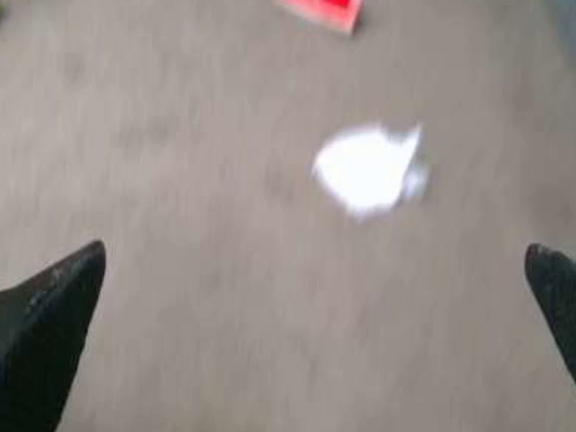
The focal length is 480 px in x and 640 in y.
The white tissue at pixel x=371, y=169 appears at a camera distance of 55.9 centimeters.
From where the picture was taken, point x=114, y=154 is about 57.7 centimeters away.
Ranking point x=60, y=25 and point x=184, y=292 by depth, the farther comes out as point x=60, y=25.
The white tissue at pixel x=371, y=169 and point x=114, y=154 are 30.5 centimeters apart.
As the crow flies, point x=375, y=176 to point x=184, y=292 is 23.8 centimeters.
Point x=60, y=25 and point x=490, y=188 are 69.2 centimeters apart.
